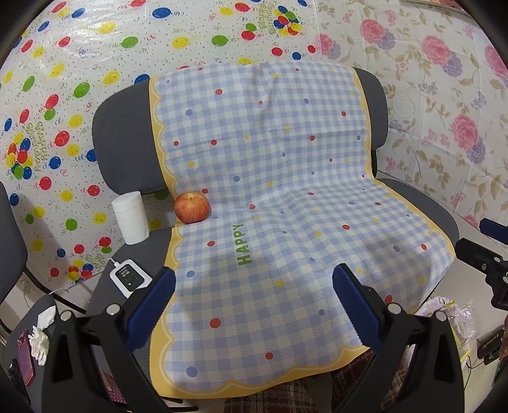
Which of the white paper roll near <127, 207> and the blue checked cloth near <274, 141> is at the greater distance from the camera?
The blue checked cloth
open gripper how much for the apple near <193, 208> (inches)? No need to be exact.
Approx. 3 in
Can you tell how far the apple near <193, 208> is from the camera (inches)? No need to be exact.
Approx. 16 in
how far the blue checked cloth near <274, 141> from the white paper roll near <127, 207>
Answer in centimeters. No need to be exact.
Approx. 36 cm
